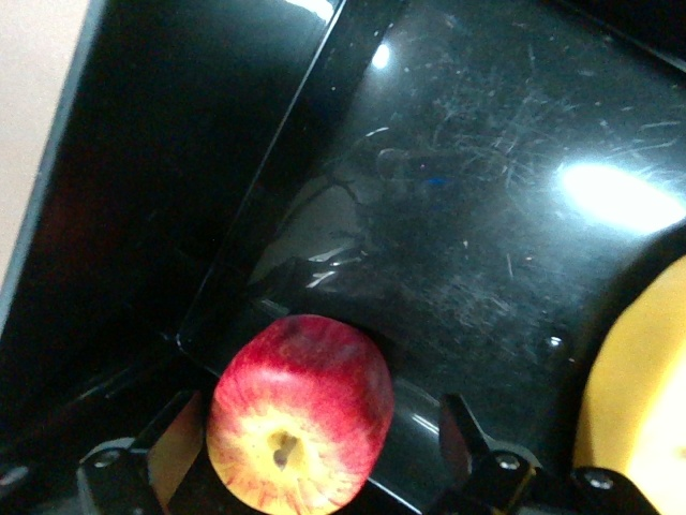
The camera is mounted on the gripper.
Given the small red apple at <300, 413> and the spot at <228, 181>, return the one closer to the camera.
The small red apple at <300, 413>, it seems.
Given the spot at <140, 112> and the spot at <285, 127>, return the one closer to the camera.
The spot at <140, 112>, it seems.
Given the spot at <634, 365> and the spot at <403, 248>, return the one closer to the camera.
The spot at <634, 365>, it seems.
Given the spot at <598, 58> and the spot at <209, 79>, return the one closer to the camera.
The spot at <209, 79>, it seems.
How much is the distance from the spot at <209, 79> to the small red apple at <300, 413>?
I'd say 4.2 inches.
